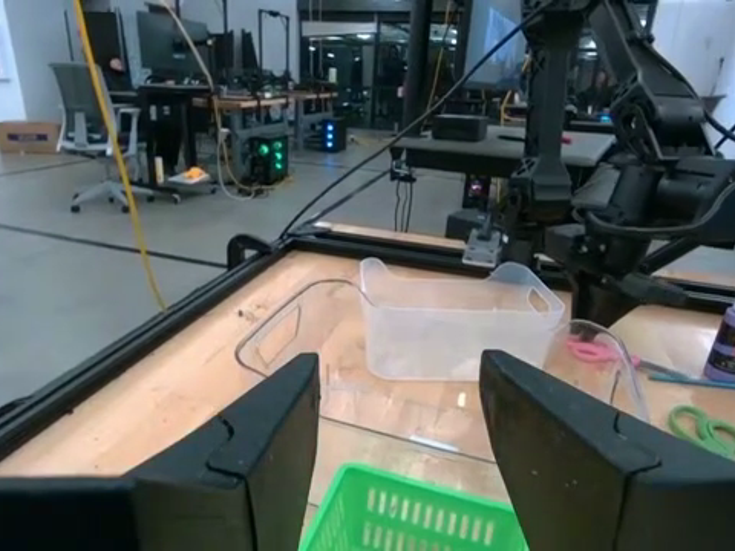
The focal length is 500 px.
Looking at this photo, is the spot at pixel (268, 286) or the spot at pixel (221, 228) farther from where the picture was taken?
The spot at pixel (221, 228), I'd say.
Depth estimate for the spot at pixel (35, 91), please.
5.56 m or so.
Please determine how far apart the spot at pixel (35, 91) and the spot at pixel (216, 398) are.
Straight line: 6.69 m.
